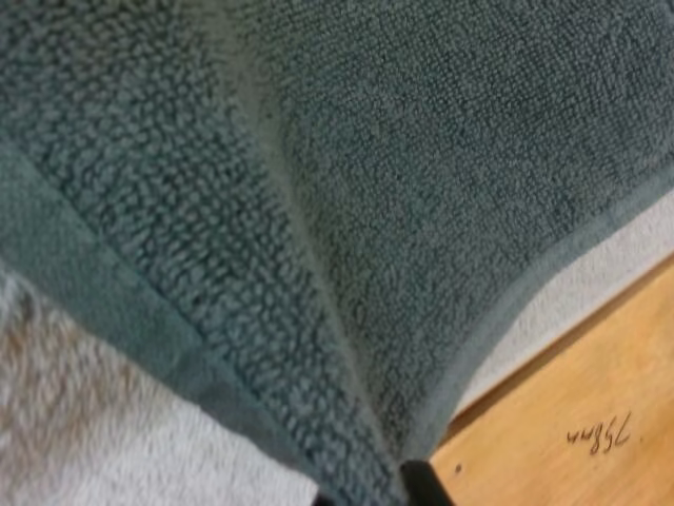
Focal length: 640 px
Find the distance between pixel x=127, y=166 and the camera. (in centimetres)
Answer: 9 centimetres
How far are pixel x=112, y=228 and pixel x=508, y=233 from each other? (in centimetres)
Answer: 8 centimetres
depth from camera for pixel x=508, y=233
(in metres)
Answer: 0.14 metres
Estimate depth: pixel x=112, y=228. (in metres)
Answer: 0.09 metres
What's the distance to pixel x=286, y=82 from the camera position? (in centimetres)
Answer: 11 centimetres
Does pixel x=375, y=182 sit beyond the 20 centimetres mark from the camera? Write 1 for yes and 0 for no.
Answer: 0
